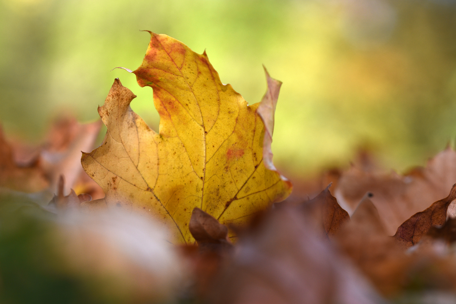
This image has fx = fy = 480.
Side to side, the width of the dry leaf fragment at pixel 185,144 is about 10 centimetres.
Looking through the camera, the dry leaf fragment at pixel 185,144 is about 24 centimetres away.
